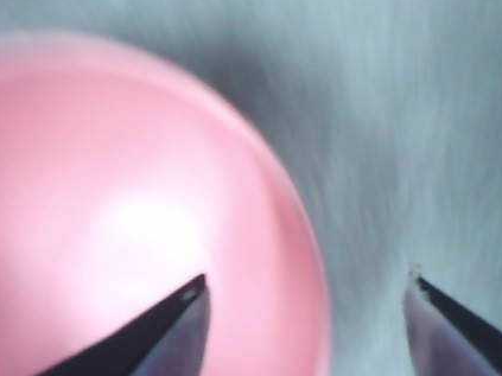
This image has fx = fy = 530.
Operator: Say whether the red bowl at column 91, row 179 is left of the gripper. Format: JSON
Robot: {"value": true}
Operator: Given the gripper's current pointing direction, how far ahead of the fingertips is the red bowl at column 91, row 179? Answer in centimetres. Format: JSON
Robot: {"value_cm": 6.2}
